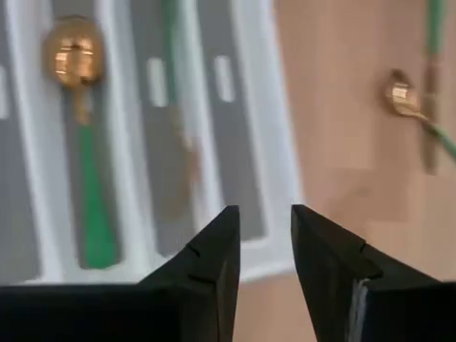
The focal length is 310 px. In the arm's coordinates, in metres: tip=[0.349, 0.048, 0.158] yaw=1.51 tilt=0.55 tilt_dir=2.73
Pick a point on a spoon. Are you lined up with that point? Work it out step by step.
Spoon: at (401, 94)
Going straight down, the gripper lands at: (210, 220)
Offset right in the picture: about 0.196 m
Offset up in the picture: about 0.127 m
Picture right, in the arm's axes = (cos(yaw), sin(yaw)) = (cos(1.51), sin(1.51)) = (0.061, 0.998)
Picture up, in the arm's axes = (-sin(yaw), cos(yaw)) = (-0.998, 0.061)
Move = offset right * picture right + offset up * picture up = 0.196 * (0.061, 0.998) + 0.127 * (-0.998, 0.061) = (-0.115, 0.203) m
New position = tip + move = (0.349, 0.048) + (-0.115, 0.203) = (0.234, 0.251) m
Distance to move = sqrt((-0.115)^2 + 0.203^2) = 0.233 m
Lined up (within 0.02 m)? 0.233 >= 0.02, so no
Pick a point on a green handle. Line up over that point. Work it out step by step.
Green handle: at (101, 248)
Going straight down, the gripper lands at: (210, 220)
Offset right in the picture: about -0.085 m
Offset up in the picture: about -0.021 m
Picture right, in the arm's axes = (cos(yaw), sin(yaw)) = (cos(1.51), sin(1.51)) = (0.061, 0.998)
Picture up, in the arm's axes = (-sin(yaw), cos(yaw)) = (-0.998, 0.061)
Move = offset right * picture right + offset up * picture up = -0.085 * (0.061, 0.998) + (-0.021) * (-0.998, 0.061) = (0.016, -0.086) m
New position = tip + move = (0.349, 0.048) + (0.016, -0.086) = (0.365, -0.038) m
Distance to move = sqrt(0.016^2 + (-0.086)^2) = 0.087 m
Lined up before moving (within 0.02 m)? 0.087 >= 0.02, so no
